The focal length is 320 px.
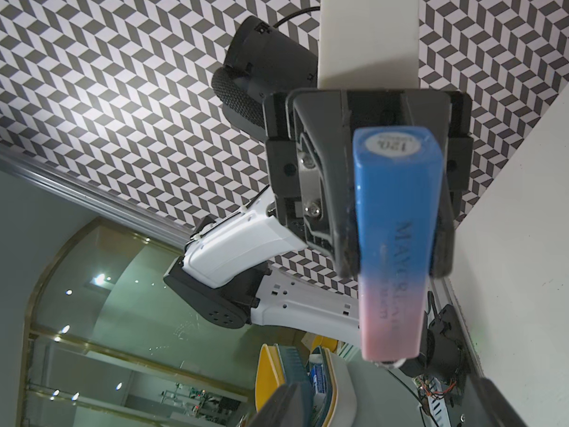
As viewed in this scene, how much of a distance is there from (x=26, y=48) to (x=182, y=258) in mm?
474

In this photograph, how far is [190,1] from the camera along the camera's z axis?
55.0 centimetres

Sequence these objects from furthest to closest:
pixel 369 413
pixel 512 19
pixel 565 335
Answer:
pixel 369 413
pixel 512 19
pixel 565 335

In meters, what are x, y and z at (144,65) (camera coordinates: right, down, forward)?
(-0.227, -0.237, 0.614)

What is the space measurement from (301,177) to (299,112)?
0.031 meters

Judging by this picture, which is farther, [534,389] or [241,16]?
[241,16]

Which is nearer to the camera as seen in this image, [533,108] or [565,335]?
[565,335]

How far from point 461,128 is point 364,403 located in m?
0.657

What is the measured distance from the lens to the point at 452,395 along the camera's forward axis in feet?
1.379

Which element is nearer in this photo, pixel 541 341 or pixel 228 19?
pixel 541 341

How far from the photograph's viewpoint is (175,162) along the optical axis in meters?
0.697

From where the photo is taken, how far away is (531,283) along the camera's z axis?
0.364 meters

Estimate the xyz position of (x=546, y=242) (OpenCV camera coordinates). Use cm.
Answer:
(35.9, 3.8, 36.2)

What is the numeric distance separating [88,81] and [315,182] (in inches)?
25.39

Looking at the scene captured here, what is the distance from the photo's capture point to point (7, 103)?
27.60 inches

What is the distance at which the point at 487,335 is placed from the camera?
0.403 m

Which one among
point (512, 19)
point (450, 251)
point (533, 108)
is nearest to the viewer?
point (450, 251)

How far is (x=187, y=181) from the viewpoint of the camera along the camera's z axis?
0.713 m

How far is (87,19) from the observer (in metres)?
0.598

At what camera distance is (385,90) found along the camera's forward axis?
0.423ft

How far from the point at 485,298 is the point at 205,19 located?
2.013 feet

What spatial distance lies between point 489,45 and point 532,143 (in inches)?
6.86

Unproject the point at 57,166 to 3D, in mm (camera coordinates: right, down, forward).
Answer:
(-428, -86, 750)
